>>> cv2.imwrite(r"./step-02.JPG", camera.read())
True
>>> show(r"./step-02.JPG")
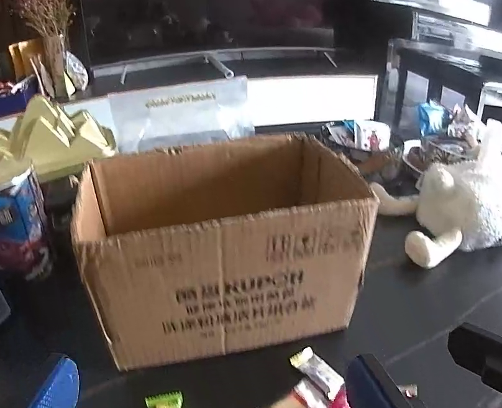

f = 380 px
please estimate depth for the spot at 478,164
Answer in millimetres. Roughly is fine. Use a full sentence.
The distance between the camera and the spot at 478,164 comes out to 485 mm.
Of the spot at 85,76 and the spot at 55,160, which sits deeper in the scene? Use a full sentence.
Between the spot at 55,160 and the spot at 85,76, the one that lies farther from the camera is the spot at 85,76.
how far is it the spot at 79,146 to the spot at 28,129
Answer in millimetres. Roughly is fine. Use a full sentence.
The real-world distance between the spot at 79,146 and the spot at 28,129 is approximately 79 mm.
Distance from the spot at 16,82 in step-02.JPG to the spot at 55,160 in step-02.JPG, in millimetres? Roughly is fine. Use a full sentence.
The distance from the spot at 55,160 in step-02.JPG to the spot at 16,82 in step-02.JPG is 1174 mm.
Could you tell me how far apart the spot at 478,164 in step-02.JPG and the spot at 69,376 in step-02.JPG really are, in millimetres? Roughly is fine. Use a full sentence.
A straight line from the spot at 478,164 in step-02.JPG to the spot at 69,376 in step-02.JPG would be 562 mm long.
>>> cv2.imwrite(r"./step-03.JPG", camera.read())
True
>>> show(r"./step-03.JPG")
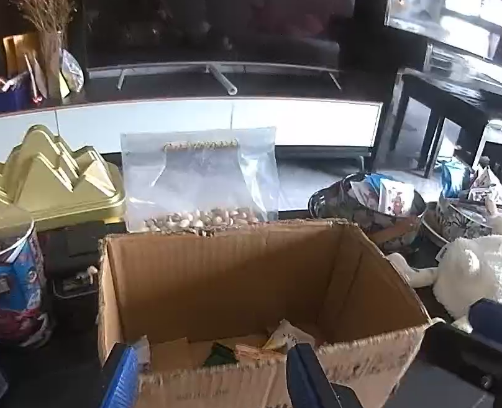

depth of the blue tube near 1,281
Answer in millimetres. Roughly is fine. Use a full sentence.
The distance from the camera to the blue tube near 1,281 is 297 mm.
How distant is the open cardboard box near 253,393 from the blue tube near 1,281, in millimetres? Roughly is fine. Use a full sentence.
Measured in 3D, the distance from the blue tube near 1,281 to the open cardboard box near 253,393 is 253 mm.
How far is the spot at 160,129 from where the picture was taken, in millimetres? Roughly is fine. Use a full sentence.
Relative to the camera, the spot at 160,129 sits at a depth of 1359 mm.
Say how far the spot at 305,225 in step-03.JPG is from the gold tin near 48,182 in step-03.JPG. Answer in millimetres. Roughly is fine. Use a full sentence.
Measured in 3D, the distance from the spot at 305,225 in step-03.JPG to the gold tin near 48,182 in step-03.JPG is 299 mm.
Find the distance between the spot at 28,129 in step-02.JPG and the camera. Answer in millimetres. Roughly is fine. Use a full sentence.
Looking through the camera, the spot at 28,129 in step-02.JPG is about 460 mm away.
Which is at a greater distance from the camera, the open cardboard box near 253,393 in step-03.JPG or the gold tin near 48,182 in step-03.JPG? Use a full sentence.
Of the open cardboard box near 253,393 in step-03.JPG and the gold tin near 48,182 in step-03.JPG, the more distant from the viewpoint is the gold tin.
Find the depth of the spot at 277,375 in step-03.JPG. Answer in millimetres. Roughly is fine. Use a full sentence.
From the lens, the spot at 277,375 in step-03.JPG is about 218 mm away.
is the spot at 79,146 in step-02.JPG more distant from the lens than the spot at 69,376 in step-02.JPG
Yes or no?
Yes
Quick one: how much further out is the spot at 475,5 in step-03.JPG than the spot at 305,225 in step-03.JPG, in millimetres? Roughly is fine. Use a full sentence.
The spot at 475,5 in step-03.JPG sits deeper in the scene than the spot at 305,225 in step-03.JPG, by 1214 mm.
